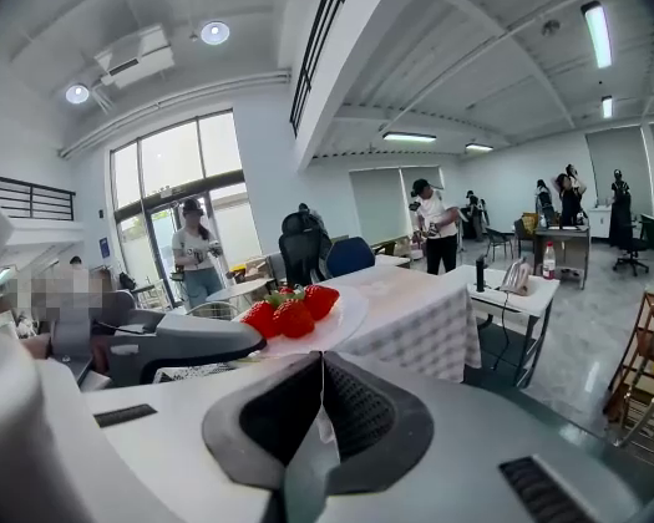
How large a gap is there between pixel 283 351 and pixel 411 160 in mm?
6065

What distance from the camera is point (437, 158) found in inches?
193.11

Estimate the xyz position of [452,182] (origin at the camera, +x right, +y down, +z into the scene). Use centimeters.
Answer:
(363.5, -227.3, 463.2)

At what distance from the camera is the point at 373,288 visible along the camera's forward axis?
84.7 cm

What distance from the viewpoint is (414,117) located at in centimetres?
261.8

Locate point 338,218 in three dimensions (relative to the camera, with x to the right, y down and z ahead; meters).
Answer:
(0.269, -1.024, 4.411)

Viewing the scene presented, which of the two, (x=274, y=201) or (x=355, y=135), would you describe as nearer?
(x=355, y=135)

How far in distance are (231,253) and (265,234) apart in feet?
3.34

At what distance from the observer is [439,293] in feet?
2.03

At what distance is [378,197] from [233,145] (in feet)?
12.70

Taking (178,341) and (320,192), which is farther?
(320,192)

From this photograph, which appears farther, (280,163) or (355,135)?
(280,163)

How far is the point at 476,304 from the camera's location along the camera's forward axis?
0.86m

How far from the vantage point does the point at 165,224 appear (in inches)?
140.42

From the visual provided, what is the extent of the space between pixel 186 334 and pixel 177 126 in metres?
5.93

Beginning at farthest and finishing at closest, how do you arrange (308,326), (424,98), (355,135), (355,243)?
(355,135)
(424,98)
(355,243)
(308,326)

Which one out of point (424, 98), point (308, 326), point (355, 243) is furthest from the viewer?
point (424, 98)

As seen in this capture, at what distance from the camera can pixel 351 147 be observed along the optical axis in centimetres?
380.8

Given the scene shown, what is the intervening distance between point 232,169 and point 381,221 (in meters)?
3.95

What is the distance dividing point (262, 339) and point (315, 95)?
279.1cm

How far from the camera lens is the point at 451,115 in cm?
262.2

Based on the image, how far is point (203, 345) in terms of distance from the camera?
10.1cm

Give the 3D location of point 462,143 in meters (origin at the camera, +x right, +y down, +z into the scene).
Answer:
(3.464, -2.981, 3.728)
